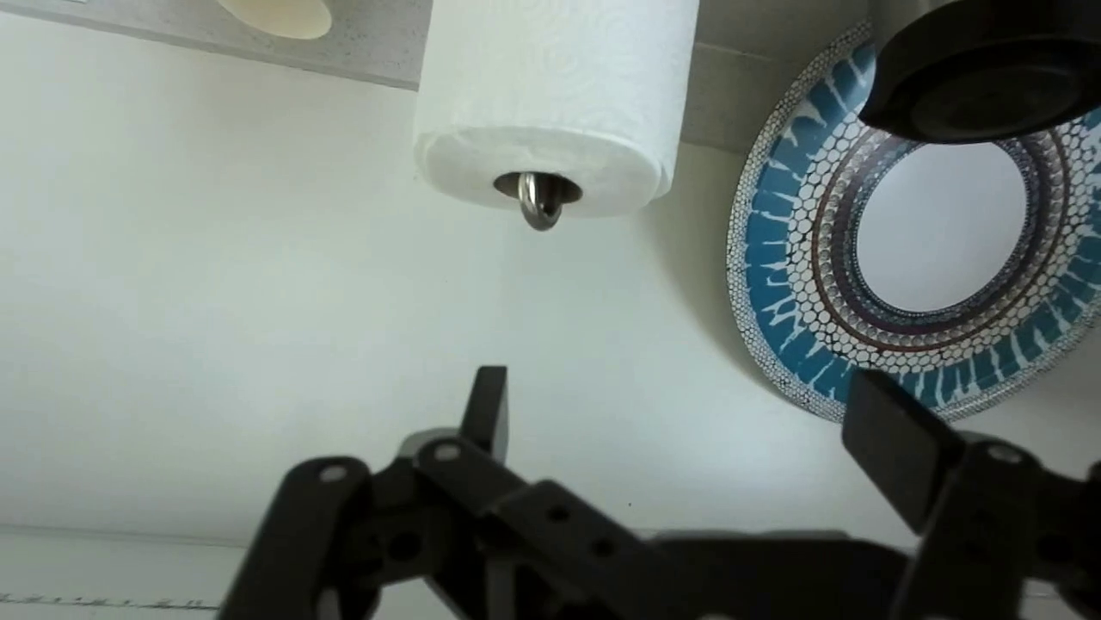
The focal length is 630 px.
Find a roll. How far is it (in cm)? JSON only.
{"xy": [556, 74], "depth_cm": 24.9}
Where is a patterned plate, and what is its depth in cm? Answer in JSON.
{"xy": [843, 311], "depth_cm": 61.0}
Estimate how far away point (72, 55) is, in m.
0.545
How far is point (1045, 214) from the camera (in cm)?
59.9
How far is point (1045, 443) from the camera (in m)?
0.693
